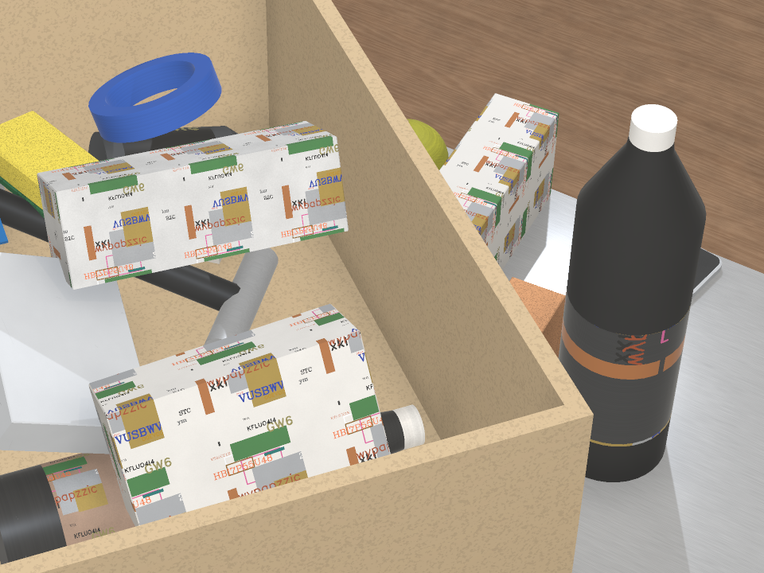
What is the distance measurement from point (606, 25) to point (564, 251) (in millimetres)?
1860

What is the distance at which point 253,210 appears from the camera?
4.529 feet

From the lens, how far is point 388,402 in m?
1.512

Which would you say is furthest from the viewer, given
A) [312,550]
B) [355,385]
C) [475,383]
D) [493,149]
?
[493,149]

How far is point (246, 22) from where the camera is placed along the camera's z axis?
1.662m

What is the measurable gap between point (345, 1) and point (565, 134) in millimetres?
513

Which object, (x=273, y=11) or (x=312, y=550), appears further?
(x=273, y=11)

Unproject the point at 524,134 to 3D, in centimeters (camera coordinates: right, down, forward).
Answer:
(11.6, -12.5, 161.0)

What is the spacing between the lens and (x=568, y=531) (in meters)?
1.286

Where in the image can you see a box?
(192, 203)

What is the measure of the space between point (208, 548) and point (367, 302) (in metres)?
0.459

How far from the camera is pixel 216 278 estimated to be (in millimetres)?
1508

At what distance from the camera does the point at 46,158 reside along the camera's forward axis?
4.946 feet

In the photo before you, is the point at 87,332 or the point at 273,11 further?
the point at 273,11

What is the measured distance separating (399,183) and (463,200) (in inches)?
5.27

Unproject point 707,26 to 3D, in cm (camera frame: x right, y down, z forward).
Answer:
(57.1, -45.5, 344.0)

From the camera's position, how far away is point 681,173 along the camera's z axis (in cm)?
130.0

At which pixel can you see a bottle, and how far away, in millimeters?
(632,295), 1329 millimeters

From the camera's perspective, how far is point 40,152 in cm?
151.3
